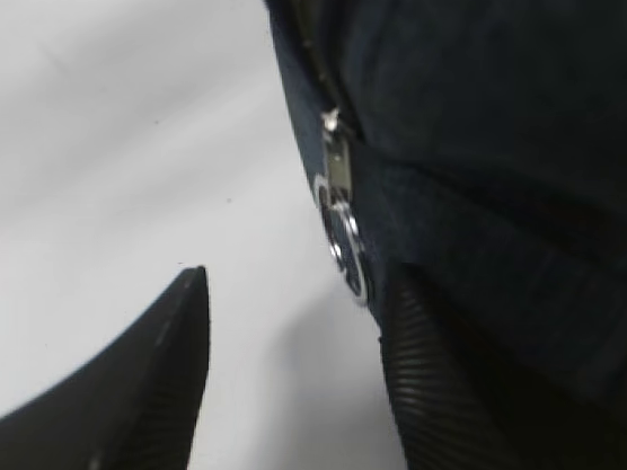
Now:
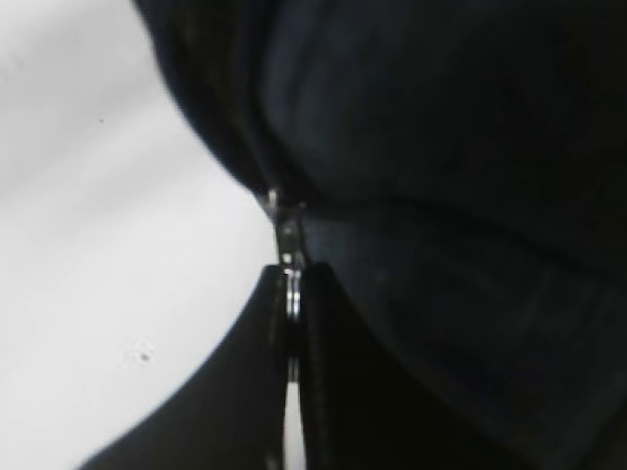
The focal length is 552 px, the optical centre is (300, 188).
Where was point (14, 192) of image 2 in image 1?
[67, 202]
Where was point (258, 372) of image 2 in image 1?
on the gripper
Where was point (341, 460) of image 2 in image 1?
on the gripper
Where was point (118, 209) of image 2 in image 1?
[161, 223]
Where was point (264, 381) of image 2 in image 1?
on the gripper
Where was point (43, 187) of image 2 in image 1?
[93, 200]
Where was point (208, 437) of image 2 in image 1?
on the gripper
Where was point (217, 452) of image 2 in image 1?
on the gripper
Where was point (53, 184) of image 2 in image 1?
[103, 197]
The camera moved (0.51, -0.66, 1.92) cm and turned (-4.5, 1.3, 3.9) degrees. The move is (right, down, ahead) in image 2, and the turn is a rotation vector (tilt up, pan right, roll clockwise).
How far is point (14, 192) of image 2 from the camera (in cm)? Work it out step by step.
Match in image 1: (67, 202)
Lens distortion: small
Without the rotation = (67, 202) rotated by (4.5, -1.3, -3.9) degrees = (52, 175)
Shift in x = 52 - 14 = 38 px
Pixels from centre = 52 - 300 = -248 px
Depth = (focal length * move right - pixels from centre * move ahead) / shift = (552 * 0.51 - (-248) * 1.92) / 38 = (281.52 - (-476.16)) / 38 = 757.68 / 38 = 19.9 cm
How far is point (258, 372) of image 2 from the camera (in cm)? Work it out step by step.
Match in image 1: it moves with the camera, so can't triangulate
Depth by eye: about 7.8 cm
